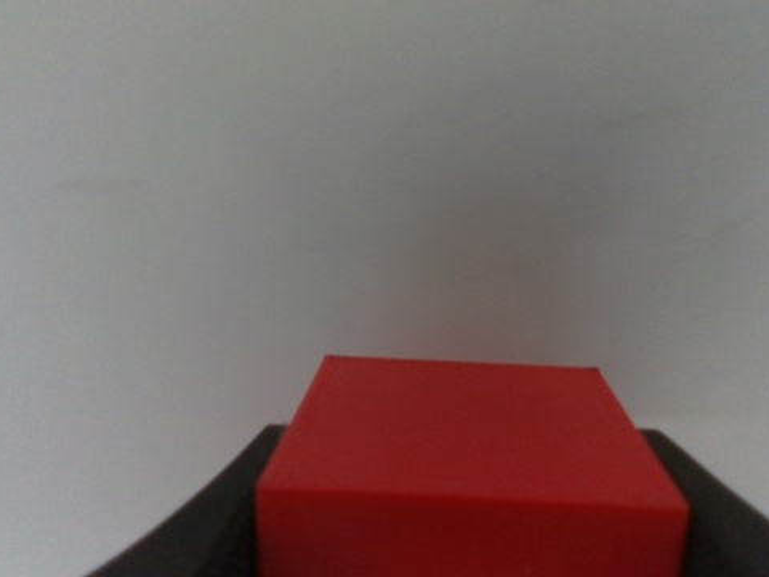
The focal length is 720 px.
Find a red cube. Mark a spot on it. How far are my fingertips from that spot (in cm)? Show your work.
Where the fingertips would meet: at (450, 487), depth ≈ 11.9 cm
Red cube: at (465, 470), depth ≈ 9.2 cm
Ahead = object depth − fingertip depth = 9.2 − 11.9 = -2.7 cm
Right of the fingertips ≈ 0.0 cm
Down from the fingertips ≈ -0.9 cm
Distance = √(ahead² + right² + down²) = √((-2.7)² + 0.0² + (-0.9)²) = 2.8 cm
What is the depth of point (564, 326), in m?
0.16
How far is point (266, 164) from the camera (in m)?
0.15
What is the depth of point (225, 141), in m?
0.15
